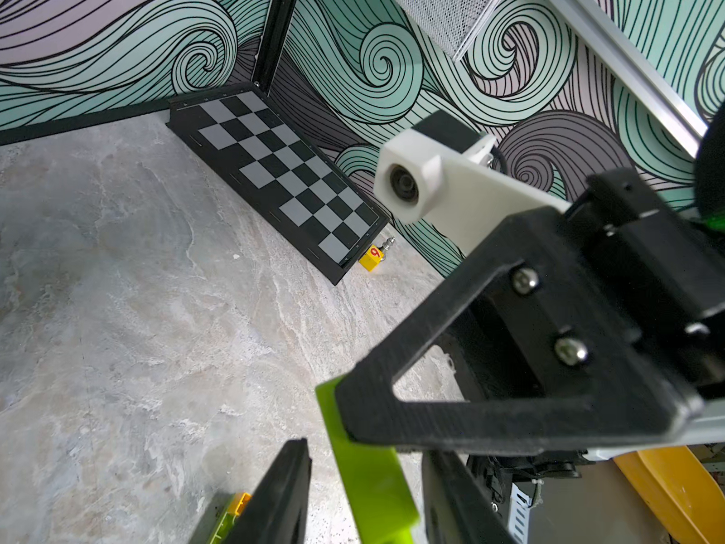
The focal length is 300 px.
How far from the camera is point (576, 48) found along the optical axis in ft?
1.488

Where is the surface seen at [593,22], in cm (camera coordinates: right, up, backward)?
(31.3, 31.6, -41.6)

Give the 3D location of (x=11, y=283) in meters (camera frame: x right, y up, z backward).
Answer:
(-0.341, -0.010, -0.297)

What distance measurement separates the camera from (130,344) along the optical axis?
32.2 cm

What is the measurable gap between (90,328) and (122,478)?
141 mm

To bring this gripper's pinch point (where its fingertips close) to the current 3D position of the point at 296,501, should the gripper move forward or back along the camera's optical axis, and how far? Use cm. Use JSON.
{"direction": "back", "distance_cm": 1.8}

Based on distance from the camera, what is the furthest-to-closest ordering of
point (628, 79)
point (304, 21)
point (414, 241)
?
point (414, 241), point (304, 21), point (628, 79)

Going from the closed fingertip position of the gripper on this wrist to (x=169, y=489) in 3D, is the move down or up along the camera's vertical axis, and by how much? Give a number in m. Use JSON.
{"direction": "down", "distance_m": 0.139}

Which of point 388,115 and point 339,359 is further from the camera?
point 388,115

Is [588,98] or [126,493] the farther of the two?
[588,98]

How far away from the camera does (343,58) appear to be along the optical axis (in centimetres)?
59.7

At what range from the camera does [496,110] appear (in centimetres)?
53.6

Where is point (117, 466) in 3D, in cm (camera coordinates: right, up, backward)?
(-22.1, -16.4, -27.3)

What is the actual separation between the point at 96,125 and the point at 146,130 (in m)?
0.057

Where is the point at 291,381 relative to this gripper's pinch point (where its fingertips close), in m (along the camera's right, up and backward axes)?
(-0.091, -0.080, -0.294)

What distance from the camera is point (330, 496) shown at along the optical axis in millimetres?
346

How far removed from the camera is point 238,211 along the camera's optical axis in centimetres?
47.2

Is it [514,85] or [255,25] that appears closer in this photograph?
[514,85]

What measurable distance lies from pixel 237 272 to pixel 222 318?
6.8cm

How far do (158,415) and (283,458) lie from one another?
0.990ft

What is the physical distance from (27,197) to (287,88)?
49.4cm

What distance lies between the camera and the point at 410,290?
1.929 ft

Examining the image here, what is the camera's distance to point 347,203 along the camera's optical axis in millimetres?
553

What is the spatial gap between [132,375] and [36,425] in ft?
0.236

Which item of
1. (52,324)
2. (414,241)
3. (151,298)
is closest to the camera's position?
(52,324)

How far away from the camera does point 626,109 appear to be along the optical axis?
18.28 inches

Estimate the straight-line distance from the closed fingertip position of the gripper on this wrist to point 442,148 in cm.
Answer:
12.6
